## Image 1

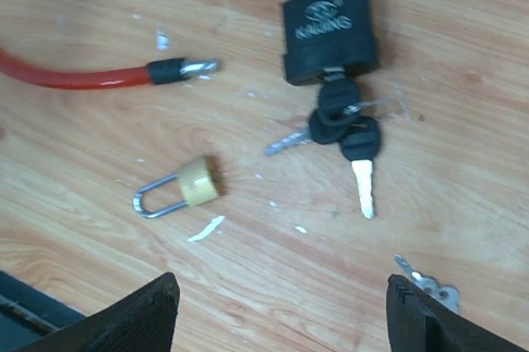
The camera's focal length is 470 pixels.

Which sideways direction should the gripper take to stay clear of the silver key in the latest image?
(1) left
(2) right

(1) left

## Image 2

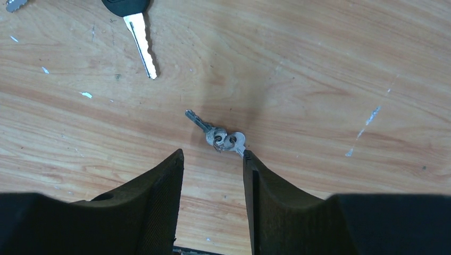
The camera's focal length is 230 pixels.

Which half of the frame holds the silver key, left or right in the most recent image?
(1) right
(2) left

(2) left

